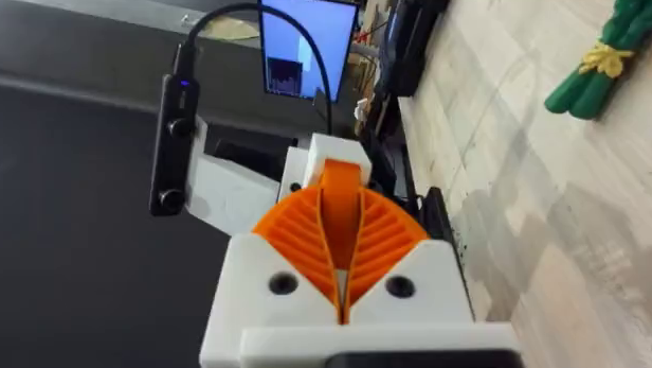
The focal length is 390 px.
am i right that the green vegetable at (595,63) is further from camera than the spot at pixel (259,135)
no
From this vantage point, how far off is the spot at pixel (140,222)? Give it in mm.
2325
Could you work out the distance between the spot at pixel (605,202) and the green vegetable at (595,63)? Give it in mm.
84
